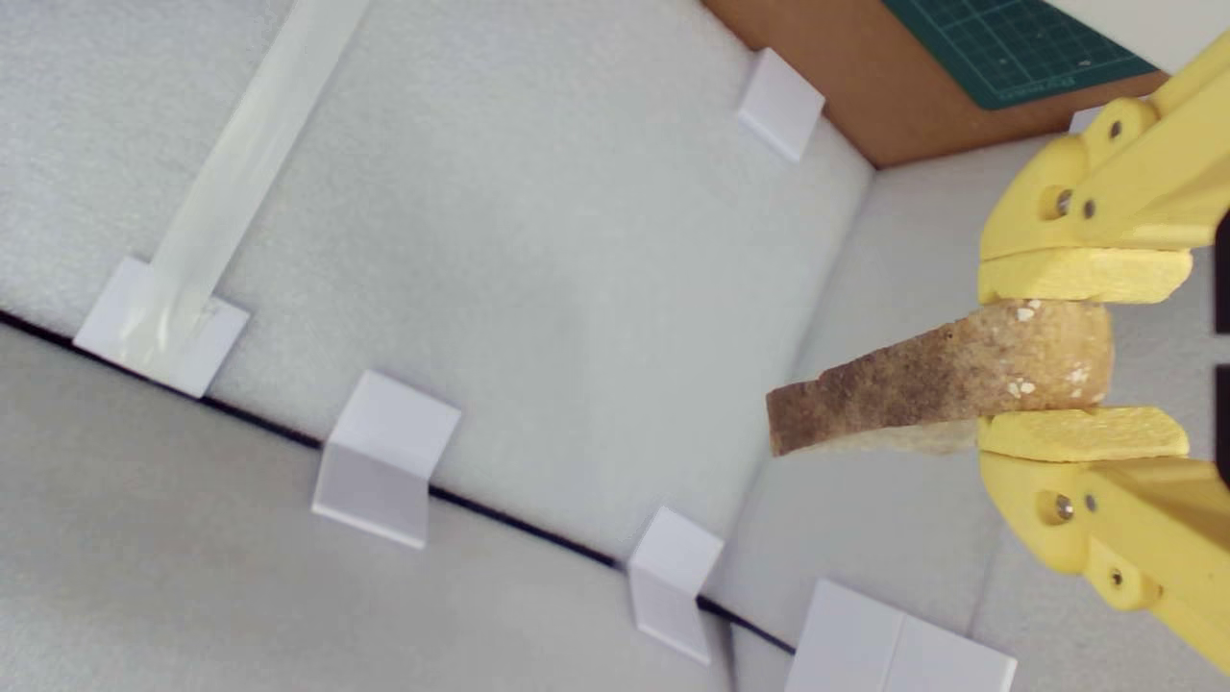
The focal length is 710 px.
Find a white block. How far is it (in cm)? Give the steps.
Position in the image: (783, 102)
Edges: (748, 79), (812, 129)
Apparent size = √((812 - 748)² + (129 - 79)²) = 81 px
Actual size ≈ 7.3 cm
Depth = focal length · actual size / apparent size = 710 · 7.3 / 81 = 64.0 cm
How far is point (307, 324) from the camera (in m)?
0.451
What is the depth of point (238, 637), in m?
0.325
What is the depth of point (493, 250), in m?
0.503
